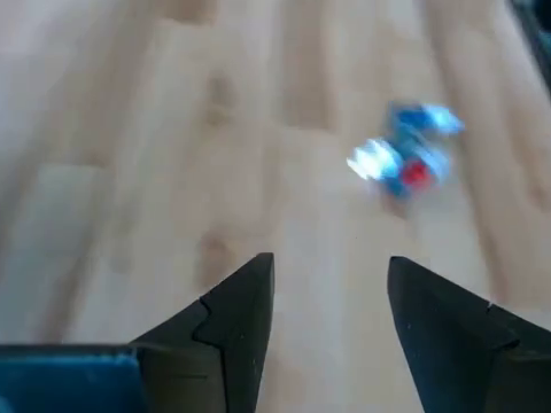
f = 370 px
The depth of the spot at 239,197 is 227 millimetres.
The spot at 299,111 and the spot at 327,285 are 128 millimetres apart.
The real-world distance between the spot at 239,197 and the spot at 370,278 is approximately 90 millimetres.
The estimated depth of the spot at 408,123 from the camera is 254 millimetres.
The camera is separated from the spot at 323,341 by 187 millimetres.
